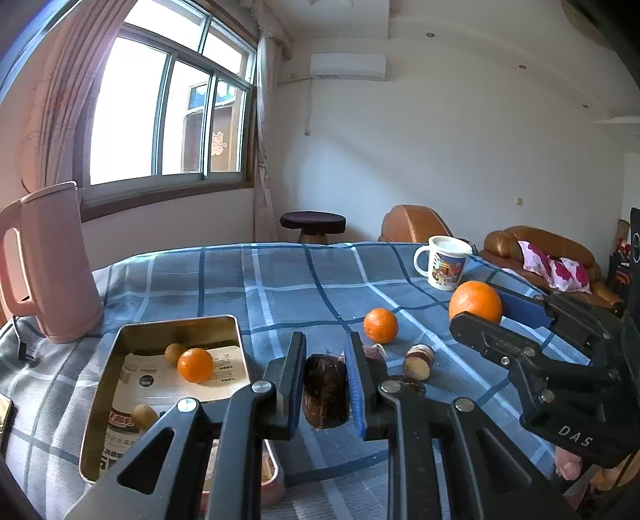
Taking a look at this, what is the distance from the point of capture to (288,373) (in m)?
0.087

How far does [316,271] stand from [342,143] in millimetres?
2313

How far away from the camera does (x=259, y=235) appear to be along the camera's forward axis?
2.536 meters

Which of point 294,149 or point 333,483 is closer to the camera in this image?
point 333,483

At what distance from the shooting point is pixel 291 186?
8.479ft

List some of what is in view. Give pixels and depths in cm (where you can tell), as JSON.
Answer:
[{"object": "rectangular gold metal tin", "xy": [100, 404]}, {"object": "small orange", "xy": [195, 365], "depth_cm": 20.9}, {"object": "blue checked tablecloth", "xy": [280, 280], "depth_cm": 43.4}]

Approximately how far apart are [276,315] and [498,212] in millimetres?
2886

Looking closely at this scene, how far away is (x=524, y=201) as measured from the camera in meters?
2.064

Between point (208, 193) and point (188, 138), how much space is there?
473 millimetres

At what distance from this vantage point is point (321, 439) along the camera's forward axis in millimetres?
177

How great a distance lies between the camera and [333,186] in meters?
2.509

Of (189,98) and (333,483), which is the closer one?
(333,483)

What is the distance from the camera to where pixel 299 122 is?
2.291m

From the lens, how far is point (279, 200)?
8.728 feet

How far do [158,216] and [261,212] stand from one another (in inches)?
52.92

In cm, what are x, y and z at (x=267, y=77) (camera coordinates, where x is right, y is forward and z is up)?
(-52.0, 174.2, 189.2)

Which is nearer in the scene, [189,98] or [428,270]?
[428,270]

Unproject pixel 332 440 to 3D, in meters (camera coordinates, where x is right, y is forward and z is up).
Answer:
(0.009, 0.176, -0.141)
